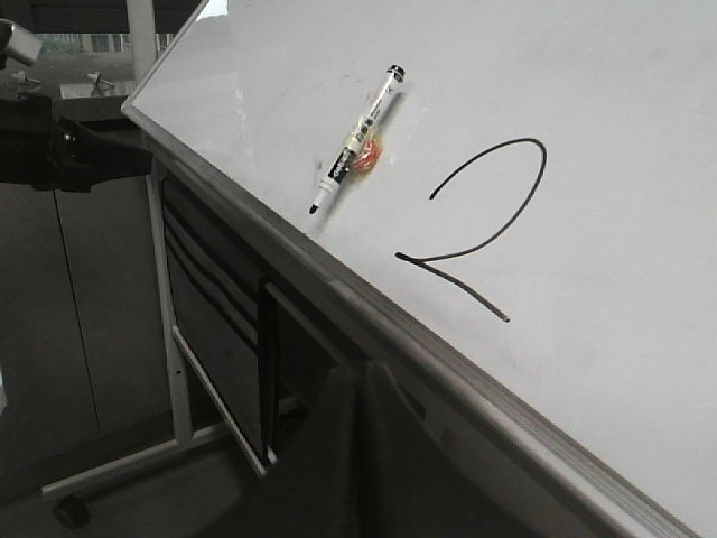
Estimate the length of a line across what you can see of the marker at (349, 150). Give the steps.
Real span ≈ 13.4 cm
Edge pixels: (311, 213), (400, 68)
Span in pixels = √((400 − 311)² + (213 − 68)²) = 170 px
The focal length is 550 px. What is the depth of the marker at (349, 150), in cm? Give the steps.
Distance from the camera = focal length × real span / span in pixels = 550 × 13.4 / 170 = 43.4 cm
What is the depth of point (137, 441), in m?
1.258
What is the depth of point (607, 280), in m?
0.277
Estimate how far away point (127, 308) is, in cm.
111.3
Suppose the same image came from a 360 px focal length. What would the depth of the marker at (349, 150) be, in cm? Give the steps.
Distance from the camera = focal length × real span / span in pixels = 360 × 13.4 / 170 = 28.4 cm
